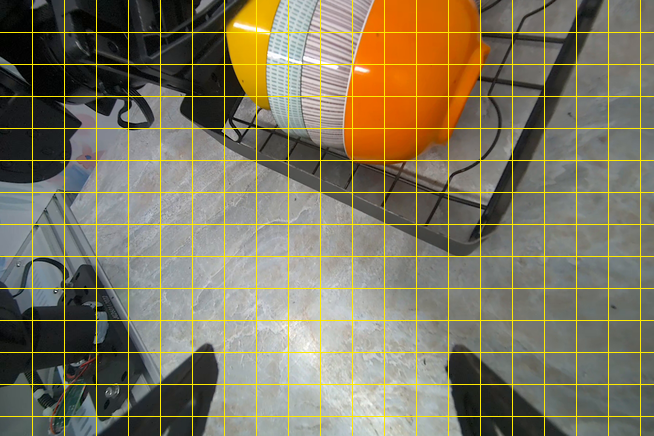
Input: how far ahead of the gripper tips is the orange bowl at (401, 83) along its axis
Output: About 8.9 centimetres.
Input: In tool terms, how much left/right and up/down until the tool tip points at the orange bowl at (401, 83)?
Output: 3.5 centimetres to the right; 9.0 centimetres up.
